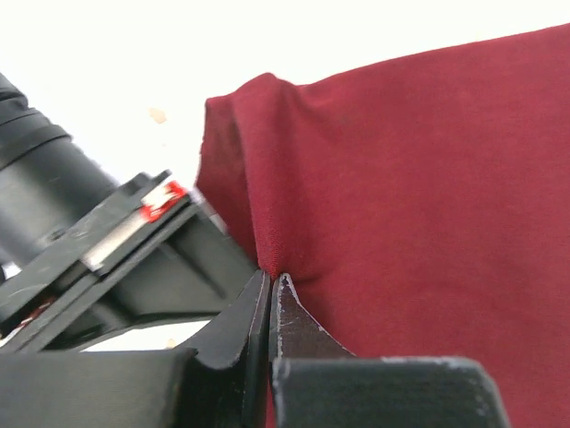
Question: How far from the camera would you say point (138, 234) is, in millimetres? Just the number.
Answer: 144

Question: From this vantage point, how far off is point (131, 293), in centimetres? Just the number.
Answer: 16

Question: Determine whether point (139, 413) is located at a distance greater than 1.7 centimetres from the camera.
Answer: yes

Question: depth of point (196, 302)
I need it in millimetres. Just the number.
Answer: 170

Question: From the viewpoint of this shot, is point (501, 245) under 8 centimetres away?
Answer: no

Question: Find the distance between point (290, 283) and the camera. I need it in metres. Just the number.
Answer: 0.13

